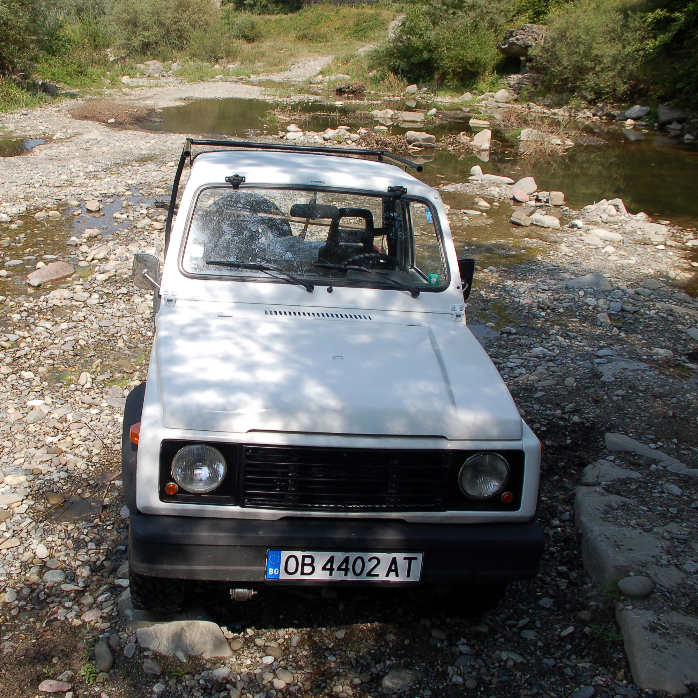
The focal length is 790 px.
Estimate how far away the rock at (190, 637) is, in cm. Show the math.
Endpoints: (137, 639), (226, 639)
Physical size ≈ 36.3 cm
Size in pixels = 226 - 137 = 89 px
Distance from the camera = focal length * physical size / size in pixels = 790 * 36.3 / 89 = 322.2 cm
